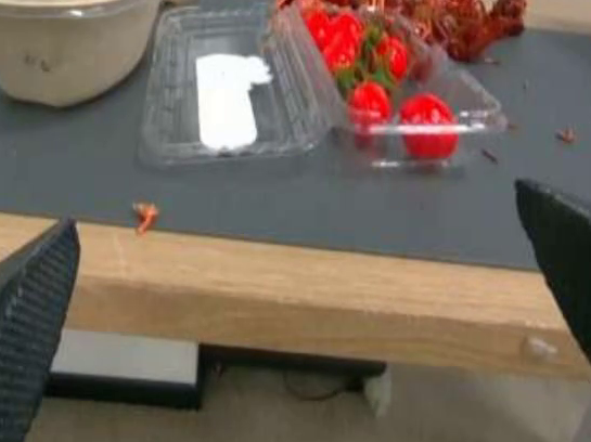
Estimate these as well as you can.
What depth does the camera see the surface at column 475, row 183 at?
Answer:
30.7 centimeters
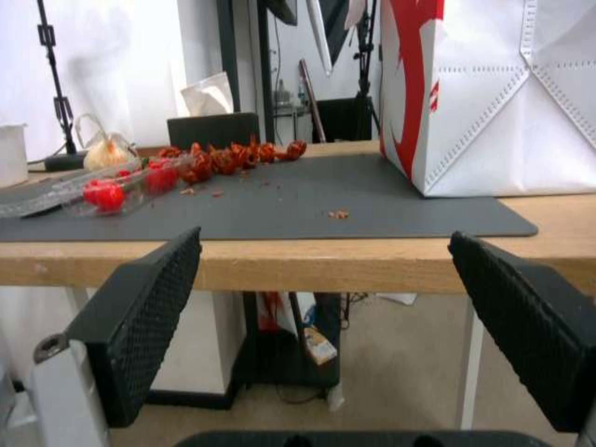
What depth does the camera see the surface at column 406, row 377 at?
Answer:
124.8 centimeters
